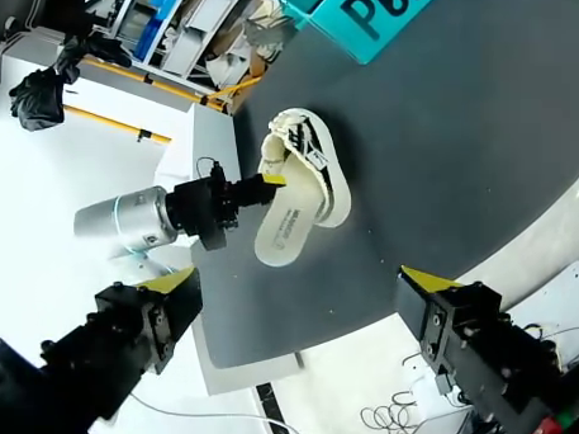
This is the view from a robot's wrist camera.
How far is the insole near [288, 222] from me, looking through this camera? About 38.2cm
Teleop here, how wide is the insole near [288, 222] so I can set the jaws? About 7.0cm
